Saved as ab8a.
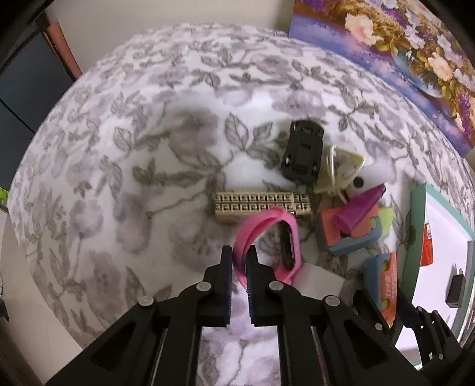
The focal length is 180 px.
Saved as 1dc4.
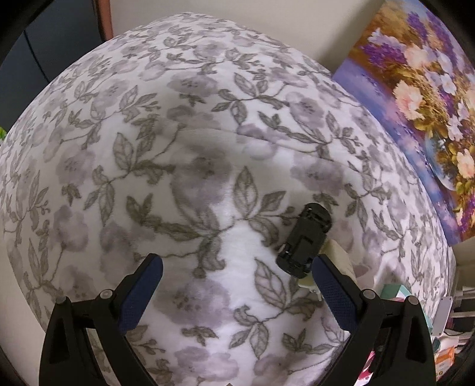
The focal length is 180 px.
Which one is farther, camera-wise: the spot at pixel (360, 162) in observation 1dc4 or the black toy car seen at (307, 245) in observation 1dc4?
spot at pixel (360, 162) in observation 1dc4
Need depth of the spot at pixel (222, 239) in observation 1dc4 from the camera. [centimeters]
16.4
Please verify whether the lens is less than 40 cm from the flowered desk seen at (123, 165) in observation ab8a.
yes
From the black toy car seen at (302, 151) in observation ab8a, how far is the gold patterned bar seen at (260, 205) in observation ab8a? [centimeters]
6.1
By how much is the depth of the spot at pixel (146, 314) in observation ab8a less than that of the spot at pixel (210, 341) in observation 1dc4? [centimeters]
7.6
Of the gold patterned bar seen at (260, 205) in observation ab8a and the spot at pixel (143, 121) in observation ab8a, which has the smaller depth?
gold patterned bar seen at (260, 205) in observation ab8a
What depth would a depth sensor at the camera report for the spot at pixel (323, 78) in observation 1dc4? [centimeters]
28.7
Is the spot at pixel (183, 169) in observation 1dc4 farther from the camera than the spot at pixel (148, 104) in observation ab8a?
no
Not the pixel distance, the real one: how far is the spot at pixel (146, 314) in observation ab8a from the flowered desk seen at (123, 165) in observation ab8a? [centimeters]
17.4
